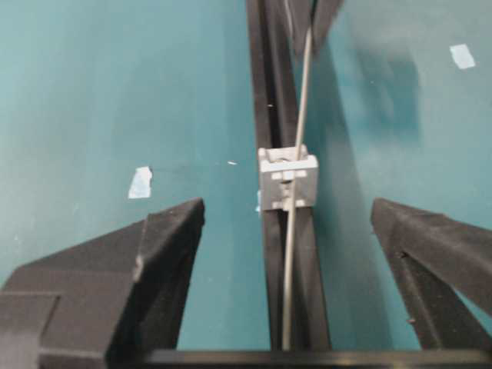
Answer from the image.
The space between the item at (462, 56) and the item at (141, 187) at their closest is 177 mm.
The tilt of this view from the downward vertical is 34 deg.
